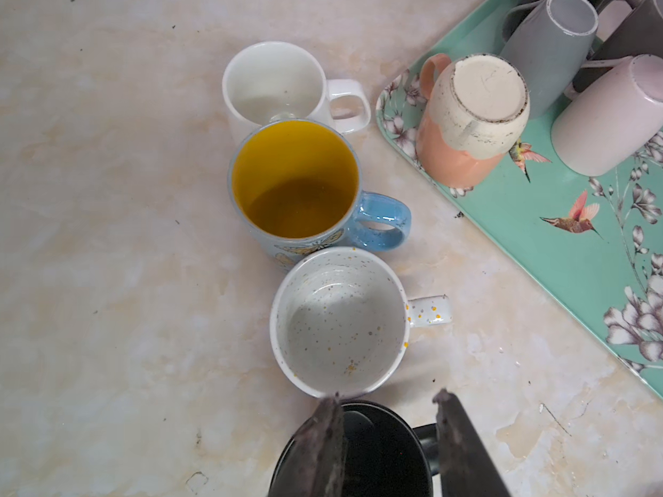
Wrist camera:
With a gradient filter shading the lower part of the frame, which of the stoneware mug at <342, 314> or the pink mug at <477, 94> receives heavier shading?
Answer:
the stoneware mug
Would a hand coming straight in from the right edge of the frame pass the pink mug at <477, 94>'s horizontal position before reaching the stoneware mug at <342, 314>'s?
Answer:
yes
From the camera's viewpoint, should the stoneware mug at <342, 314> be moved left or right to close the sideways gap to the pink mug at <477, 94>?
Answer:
right
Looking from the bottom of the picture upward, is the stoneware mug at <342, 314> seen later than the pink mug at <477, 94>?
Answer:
no
